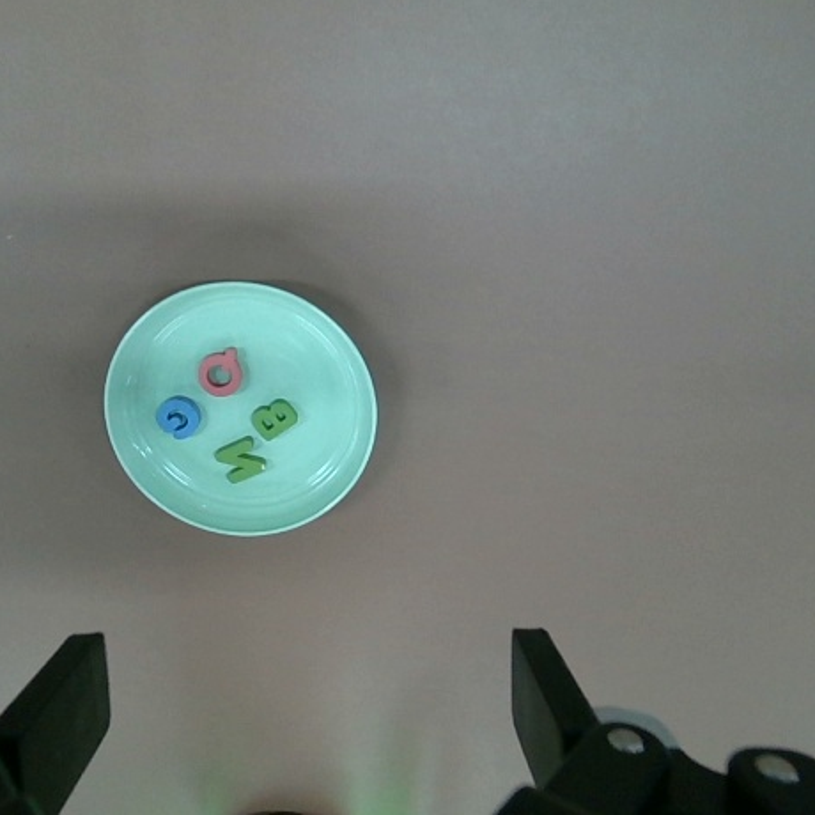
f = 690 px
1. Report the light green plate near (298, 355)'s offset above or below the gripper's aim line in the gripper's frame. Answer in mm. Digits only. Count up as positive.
47
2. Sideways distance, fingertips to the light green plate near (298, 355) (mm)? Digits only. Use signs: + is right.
-27
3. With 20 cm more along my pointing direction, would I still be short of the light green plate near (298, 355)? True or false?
True.
